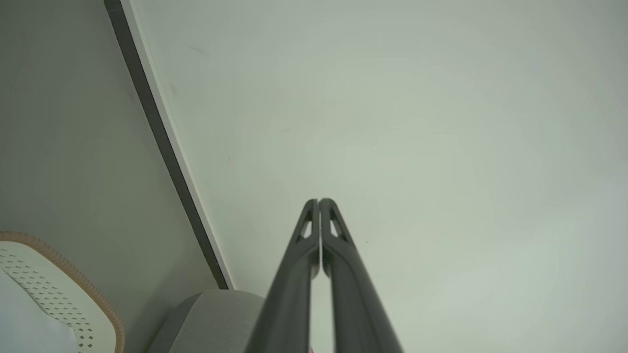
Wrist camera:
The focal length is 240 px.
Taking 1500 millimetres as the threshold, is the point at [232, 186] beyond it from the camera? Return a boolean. False
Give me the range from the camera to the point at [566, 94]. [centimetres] About 53.3 centimetres.
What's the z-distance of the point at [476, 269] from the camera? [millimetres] The camera is 835 millimetres from the point at [476, 269].
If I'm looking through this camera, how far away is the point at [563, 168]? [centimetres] 62.2 centimetres.
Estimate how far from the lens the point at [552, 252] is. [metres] I'd say 0.770 metres.
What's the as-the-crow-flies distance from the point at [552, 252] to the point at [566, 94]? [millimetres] roughly 540 millimetres
